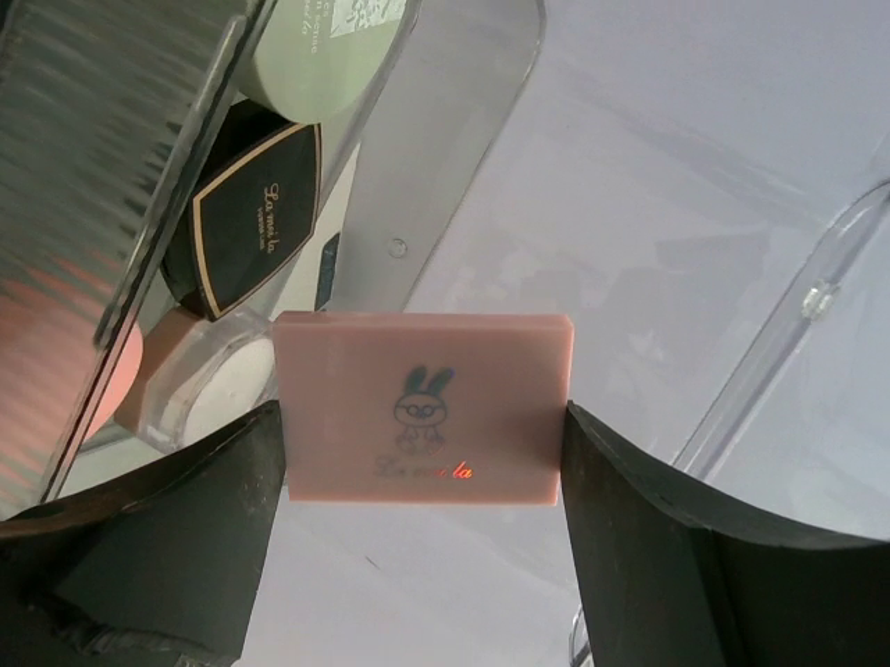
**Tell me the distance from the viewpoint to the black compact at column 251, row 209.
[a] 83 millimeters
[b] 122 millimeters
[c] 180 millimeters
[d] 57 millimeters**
[c] 180 millimeters

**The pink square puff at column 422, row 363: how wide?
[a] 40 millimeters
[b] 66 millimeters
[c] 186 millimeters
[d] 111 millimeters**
[b] 66 millimeters

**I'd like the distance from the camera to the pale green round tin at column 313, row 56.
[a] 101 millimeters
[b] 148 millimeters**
[b] 148 millimeters

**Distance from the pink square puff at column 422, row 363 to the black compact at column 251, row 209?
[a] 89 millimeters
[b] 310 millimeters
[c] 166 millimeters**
[a] 89 millimeters

